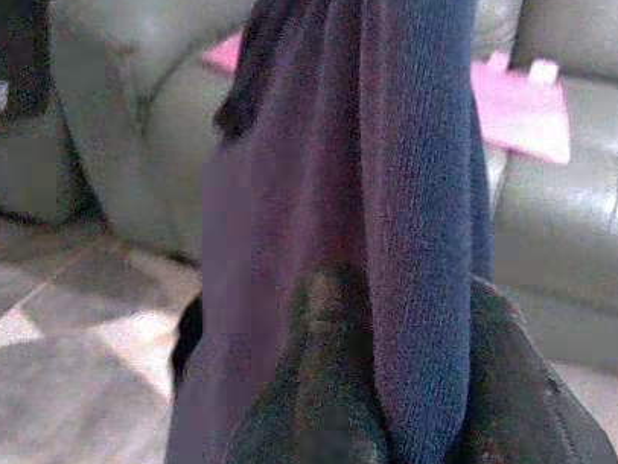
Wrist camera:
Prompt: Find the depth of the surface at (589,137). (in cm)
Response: Looks like 100.3 cm.

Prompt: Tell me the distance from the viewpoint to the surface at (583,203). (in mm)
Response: The depth is 869 mm.

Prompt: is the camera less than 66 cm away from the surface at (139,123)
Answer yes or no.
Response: no

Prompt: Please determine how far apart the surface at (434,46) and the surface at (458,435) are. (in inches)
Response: Roughly 1.6 in.

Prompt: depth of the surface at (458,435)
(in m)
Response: That's 0.059 m.

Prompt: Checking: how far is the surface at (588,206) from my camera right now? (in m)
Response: It's 0.867 m away.

